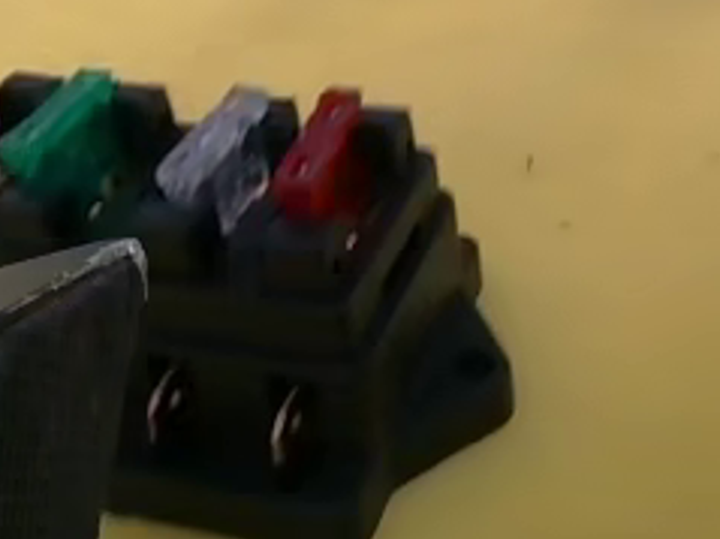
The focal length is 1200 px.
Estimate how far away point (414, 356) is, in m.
0.138
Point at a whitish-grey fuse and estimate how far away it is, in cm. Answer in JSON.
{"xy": [218, 149], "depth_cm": 13.4}
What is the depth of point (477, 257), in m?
0.160
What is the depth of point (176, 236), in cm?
12.8
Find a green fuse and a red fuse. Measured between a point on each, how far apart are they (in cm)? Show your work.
Green fuse: at (58, 130), depth: about 13.9 cm
Red fuse: at (320, 155), depth: about 13.0 cm
Offset in the image plane: about 3.1 cm
Depth offset = 13.9 - 13.0 = 0.9 cm
Straight-line distance = sqrt(offset in the image plane^2 + depth offset^2) = sqrt(3.1^2 + 0.9^2) = 3.2 cm
